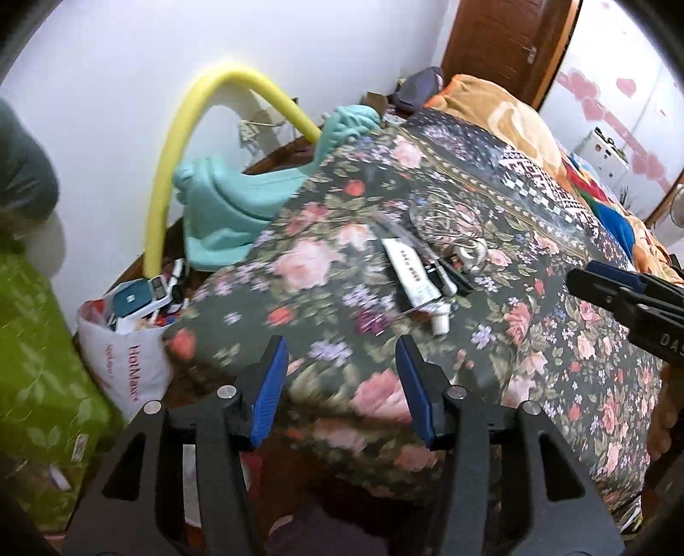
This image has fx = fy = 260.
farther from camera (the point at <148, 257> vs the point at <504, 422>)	the point at <148, 257>
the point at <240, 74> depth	546 millimetres
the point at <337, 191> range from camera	311 millimetres
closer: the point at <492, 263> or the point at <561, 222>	the point at <492, 263>
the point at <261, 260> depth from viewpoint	233 millimetres
